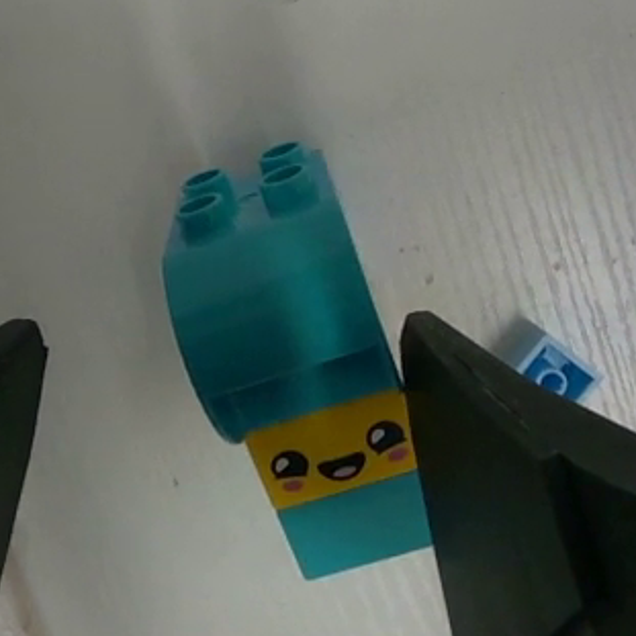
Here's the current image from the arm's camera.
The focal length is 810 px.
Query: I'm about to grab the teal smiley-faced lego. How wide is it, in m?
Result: ~0.032 meters
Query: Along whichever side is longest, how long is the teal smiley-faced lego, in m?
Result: ~0.082 meters
